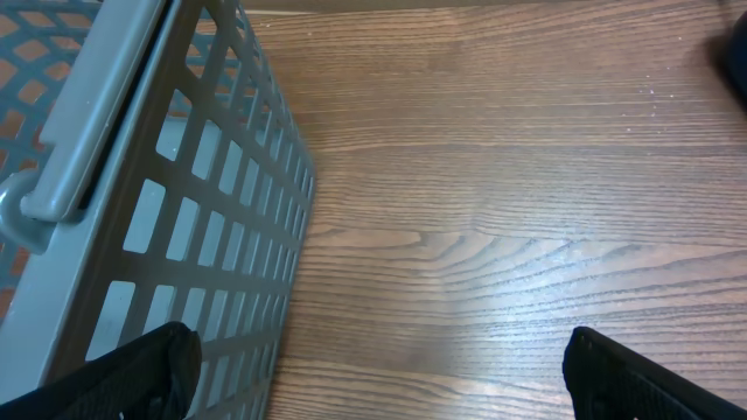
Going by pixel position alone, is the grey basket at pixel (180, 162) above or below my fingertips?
The grey basket at pixel (180, 162) appears above the fingertips in the picture.
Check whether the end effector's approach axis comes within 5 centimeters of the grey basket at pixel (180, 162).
no
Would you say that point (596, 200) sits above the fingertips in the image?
Yes.
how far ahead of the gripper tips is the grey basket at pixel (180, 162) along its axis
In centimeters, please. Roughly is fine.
Something like 7 centimeters.
